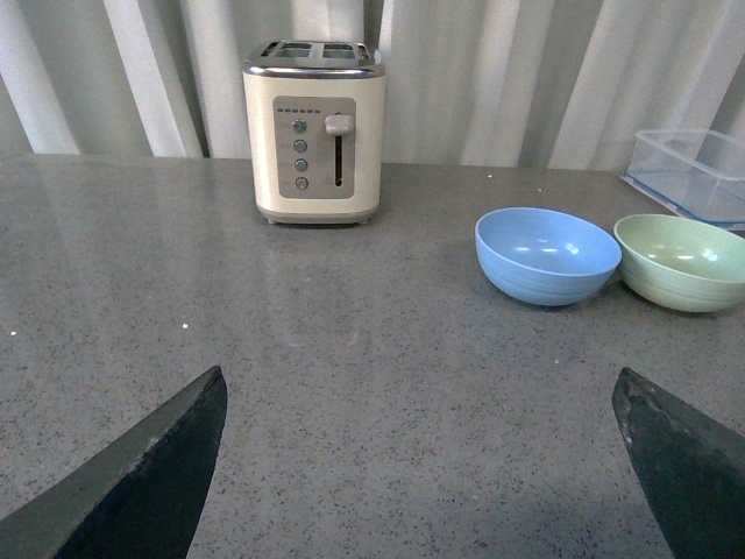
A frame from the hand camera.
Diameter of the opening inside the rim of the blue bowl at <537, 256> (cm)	12.9
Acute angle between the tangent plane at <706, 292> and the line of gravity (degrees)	11
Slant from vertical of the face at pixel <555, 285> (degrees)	13
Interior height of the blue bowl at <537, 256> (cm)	4.4
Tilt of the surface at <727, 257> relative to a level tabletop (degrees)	65
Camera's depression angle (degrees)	32
